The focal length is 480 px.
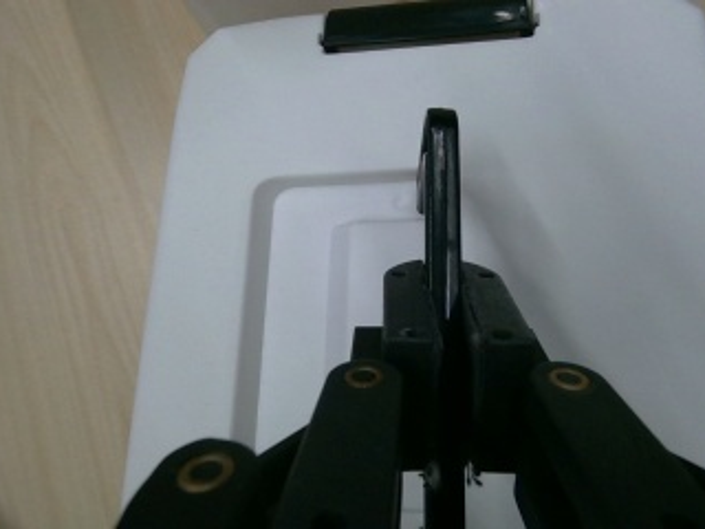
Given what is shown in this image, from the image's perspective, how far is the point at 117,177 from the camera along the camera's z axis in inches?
9.16

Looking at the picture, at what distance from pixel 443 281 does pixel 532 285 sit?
0.056m

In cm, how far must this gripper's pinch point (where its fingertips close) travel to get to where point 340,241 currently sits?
4.3

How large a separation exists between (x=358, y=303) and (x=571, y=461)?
0.286ft

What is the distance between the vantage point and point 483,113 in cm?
15.3

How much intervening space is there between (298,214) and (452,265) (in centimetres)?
7.6

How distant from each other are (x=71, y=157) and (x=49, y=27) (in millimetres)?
80

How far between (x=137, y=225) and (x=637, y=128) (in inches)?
8.05

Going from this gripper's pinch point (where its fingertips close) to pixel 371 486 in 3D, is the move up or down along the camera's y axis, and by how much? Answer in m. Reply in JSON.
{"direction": "down", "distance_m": 0.017}

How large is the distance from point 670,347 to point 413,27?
0.123 m

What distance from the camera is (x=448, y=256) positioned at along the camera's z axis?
91mm

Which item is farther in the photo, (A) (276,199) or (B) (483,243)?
(A) (276,199)

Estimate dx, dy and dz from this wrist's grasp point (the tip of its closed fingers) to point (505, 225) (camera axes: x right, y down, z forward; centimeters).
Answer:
(2.9, -1.8, 3.1)

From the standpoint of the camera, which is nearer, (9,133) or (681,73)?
(681,73)

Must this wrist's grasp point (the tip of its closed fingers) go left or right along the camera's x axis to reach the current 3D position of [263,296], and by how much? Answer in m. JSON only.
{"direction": "left", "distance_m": 0.044}

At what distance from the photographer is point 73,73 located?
0.252 meters

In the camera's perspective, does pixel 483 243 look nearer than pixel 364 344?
No

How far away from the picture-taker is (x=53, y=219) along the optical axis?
233 millimetres

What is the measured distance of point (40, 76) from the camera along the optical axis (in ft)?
0.838

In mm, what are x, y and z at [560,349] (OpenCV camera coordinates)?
(56, 23, 125)

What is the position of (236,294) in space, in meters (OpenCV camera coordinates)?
(-0.034, 0.009, 0.144)

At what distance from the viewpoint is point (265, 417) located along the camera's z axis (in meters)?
0.132

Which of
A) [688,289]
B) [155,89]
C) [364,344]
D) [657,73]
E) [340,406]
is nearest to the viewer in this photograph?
[340,406]

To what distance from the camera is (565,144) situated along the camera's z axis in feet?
0.481

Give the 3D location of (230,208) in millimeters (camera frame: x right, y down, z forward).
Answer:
(-39, -18, 157)

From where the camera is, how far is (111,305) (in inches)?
8.55

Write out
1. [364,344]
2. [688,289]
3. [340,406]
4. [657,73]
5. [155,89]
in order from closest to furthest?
[340,406] → [364,344] → [688,289] → [657,73] → [155,89]
